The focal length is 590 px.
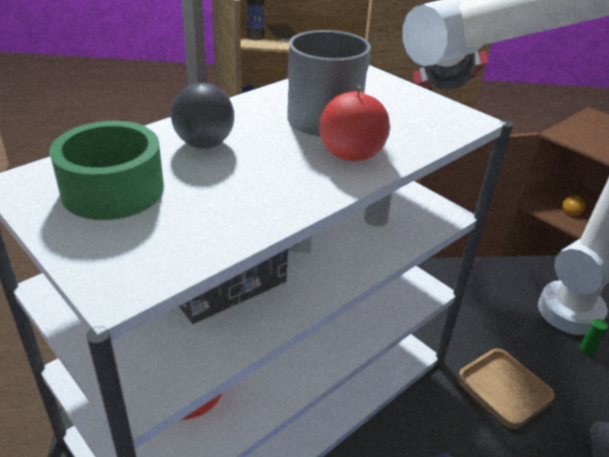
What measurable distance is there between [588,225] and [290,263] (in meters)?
0.532

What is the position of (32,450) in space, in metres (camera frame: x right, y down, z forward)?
(-0.775, 0.632, 1.657)

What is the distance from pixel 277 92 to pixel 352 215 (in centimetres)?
18.5

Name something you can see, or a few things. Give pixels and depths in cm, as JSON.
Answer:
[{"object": "cylinder", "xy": [594, 336], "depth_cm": 96.3}, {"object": "tray", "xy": [505, 388], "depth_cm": 92.0}, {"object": "ball", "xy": [202, 115], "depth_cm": 57.6}]

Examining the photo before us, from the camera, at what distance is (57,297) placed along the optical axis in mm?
627

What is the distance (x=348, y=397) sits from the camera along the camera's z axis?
87.7 centimetres

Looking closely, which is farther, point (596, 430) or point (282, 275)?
point (596, 430)

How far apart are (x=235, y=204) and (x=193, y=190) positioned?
0.154ft

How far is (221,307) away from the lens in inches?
24.35

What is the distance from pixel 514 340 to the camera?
1005mm

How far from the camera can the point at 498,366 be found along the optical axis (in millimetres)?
953

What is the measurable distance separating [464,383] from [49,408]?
23.42 inches

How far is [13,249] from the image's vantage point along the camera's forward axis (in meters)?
2.343

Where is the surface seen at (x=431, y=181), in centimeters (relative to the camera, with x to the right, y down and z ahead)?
(36.8, -13.7, 172.2)

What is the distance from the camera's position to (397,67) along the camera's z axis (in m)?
1.818

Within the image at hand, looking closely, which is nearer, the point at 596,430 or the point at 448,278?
the point at 596,430

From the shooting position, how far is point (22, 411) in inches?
69.14
